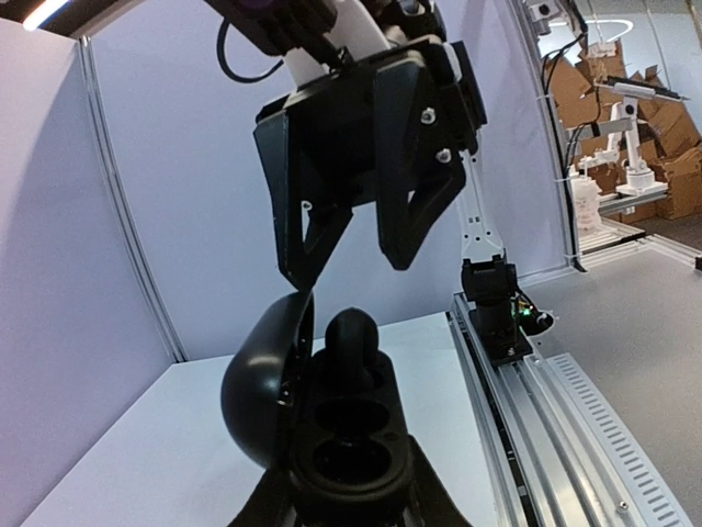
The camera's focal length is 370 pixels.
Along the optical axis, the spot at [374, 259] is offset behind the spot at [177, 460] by 31.9 centimeters.
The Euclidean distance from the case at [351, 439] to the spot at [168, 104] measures 92.2 centimeters.
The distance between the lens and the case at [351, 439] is 7.0 centimeters.
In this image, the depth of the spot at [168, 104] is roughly 77.6 centimeters.
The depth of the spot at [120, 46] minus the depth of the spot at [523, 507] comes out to 47.0 centimeters.
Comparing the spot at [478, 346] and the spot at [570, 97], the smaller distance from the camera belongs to the spot at [478, 346].
